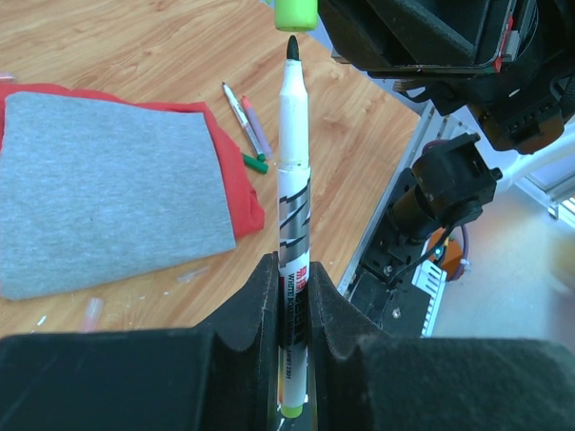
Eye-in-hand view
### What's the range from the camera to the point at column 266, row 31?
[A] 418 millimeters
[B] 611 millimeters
[B] 611 millimeters

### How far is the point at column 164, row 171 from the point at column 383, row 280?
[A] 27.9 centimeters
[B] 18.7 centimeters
[A] 27.9 centimeters

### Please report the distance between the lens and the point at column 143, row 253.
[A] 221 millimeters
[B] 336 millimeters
[B] 336 millimeters

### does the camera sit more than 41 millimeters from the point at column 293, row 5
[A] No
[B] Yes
[B] Yes

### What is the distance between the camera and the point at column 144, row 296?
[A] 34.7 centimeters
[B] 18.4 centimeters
[A] 34.7 centimeters

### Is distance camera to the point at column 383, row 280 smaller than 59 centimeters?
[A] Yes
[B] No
[A] Yes

